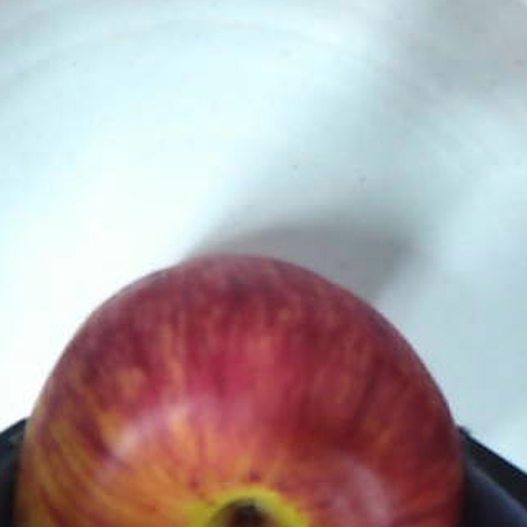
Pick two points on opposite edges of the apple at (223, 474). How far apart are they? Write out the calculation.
Physical span: about 6.4 cm
Edge pixels: (18, 474), (463, 474)
Span in the image = 463 - 18 = 445 px
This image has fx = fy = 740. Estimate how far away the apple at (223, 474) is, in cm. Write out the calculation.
Distance from the camera = focal length * physical span / span in the image = 740 * 6.4 / 445 = 10.6 cm
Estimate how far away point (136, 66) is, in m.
0.16
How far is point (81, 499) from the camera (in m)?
0.10
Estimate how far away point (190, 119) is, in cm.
16.2
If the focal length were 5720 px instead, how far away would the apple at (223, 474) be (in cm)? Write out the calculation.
Distance from the camera = focal length * physical span / span in the image = 5720 * 6.4 / 445 = 82.3 cm
